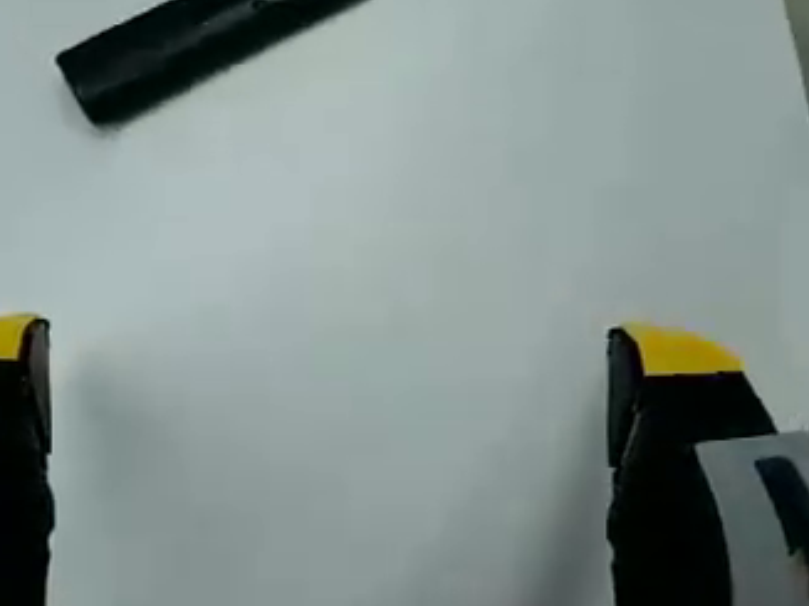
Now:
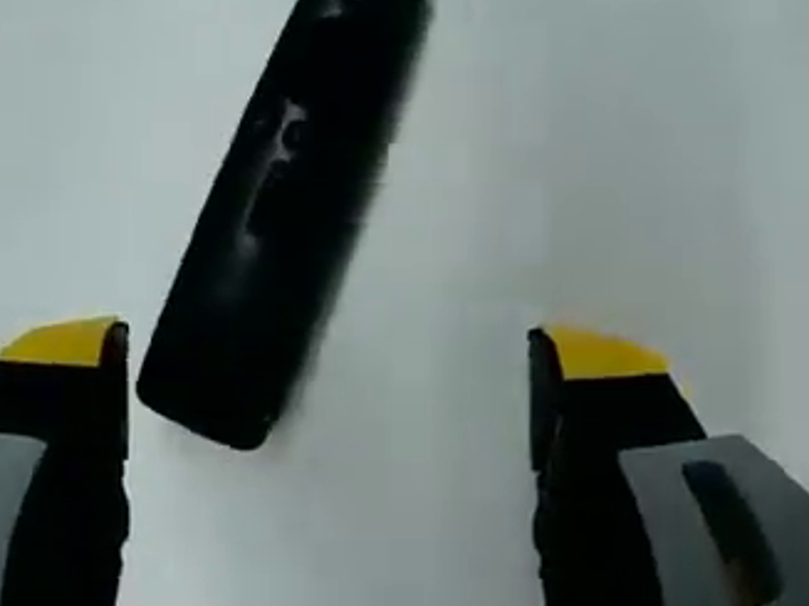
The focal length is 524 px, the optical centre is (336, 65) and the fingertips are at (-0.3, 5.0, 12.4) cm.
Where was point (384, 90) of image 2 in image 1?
[309, 13]
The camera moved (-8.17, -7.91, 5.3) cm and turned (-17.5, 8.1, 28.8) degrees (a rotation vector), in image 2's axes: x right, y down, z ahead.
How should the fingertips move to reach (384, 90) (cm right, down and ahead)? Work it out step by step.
In image 1: (309, 13)
Lens distortion: small
Without the rotation = (309, 13) rotated by (17.5, -8.1, -28.8) degrees = (165, -113)
Parallax in x = 165 - 384 = -219 px
Pixels from centre = 165 - 336 = -171 px
Depth = (focal length · move right - pixels from centre · move ahead) / parallax = (524 · (-8.17) - (-171) · 5.3) / (-219) = (-4281.08 - (-906.3)) / (-219) = -3374.78 / (-219) = 15.4 cm
Right of the camera = (x - centre x) · depth / focal length = (384 - 336) · 15.4 / 524 = 1.4 cm
Down from the camera = (y - centre y) · depth / focal length = (90 - 65) · 15.4 / 524 = 0.7 cm
From the fingertips = (right, down, depth) - fingertips = (1.4, 0.7, 15.4) - (-0.3, 5.0, 12.4) = (1.7, -4.3, 3.0) cm
If I closed now, would that point be between the fingertips? no
